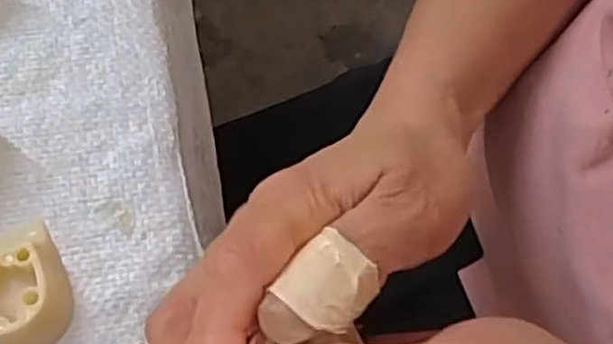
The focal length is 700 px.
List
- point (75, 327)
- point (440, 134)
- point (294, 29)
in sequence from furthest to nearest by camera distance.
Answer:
point (294, 29), point (75, 327), point (440, 134)

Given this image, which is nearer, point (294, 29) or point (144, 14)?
point (144, 14)

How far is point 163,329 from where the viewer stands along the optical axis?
19.3 centimetres

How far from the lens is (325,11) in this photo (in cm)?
114.3

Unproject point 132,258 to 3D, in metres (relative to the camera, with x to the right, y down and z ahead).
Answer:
(-0.067, 0.033, 0.267)

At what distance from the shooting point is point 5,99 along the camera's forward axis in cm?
28.3

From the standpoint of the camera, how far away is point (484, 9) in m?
0.266

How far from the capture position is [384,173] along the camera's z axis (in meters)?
0.202

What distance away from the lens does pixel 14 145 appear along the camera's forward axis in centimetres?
27.7

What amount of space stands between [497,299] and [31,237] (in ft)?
0.664

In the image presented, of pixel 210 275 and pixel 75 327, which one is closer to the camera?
pixel 210 275

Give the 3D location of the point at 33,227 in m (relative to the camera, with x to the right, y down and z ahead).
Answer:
(-0.104, 0.021, 0.264)

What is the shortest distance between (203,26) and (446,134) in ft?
2.987

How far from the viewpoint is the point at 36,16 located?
29.7cm

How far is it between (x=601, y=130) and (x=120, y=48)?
0.636ft

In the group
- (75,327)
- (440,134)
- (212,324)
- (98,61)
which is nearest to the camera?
(212,324)

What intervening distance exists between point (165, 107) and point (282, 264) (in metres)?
0.132

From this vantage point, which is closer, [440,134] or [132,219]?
[440,134]

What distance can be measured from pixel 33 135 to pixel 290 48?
861 millimetres

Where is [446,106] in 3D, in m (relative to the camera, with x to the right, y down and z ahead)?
(0.048, -0.023, 0.245)

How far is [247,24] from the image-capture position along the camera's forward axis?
111.3 cm

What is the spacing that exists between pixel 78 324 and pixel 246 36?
2.928 feet

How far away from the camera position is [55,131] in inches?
11.06
